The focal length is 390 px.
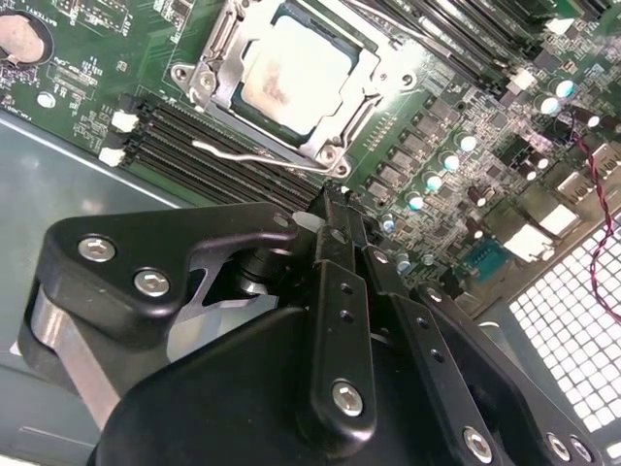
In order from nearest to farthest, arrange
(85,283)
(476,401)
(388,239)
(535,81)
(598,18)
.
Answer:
(85,283), (476,401), (598,18), (535,81), (388,239)

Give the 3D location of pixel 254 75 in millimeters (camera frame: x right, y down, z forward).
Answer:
(-25, -72, 177)

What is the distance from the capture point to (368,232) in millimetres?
220

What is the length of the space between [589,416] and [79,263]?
0.195 metres

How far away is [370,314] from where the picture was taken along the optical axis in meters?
0.105

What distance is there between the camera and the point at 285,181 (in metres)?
0.211

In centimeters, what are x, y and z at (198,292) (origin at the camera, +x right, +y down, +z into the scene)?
(-2.7, 1.5, 9.3)

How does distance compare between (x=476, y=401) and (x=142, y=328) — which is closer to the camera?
(x=142, y=328)

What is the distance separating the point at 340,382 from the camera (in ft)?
0.213

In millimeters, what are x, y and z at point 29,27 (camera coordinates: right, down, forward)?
(-122, -89, 167)

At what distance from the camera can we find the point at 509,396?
87mm

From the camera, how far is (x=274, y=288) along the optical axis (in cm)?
11.1

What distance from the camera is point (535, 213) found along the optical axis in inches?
8.05

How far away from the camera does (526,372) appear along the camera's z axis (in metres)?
0.189

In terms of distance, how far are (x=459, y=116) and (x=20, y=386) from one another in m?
0.317

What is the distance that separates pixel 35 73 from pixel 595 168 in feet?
0.883

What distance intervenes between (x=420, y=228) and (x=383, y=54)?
102mm

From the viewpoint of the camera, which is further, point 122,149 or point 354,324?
point 122,149

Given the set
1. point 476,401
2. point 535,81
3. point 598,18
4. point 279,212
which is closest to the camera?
point 476,401

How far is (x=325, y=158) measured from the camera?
20.1cm

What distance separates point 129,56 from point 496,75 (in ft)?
0.563

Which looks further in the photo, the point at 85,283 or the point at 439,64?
the point at 439,64

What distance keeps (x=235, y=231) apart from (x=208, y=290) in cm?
1.7
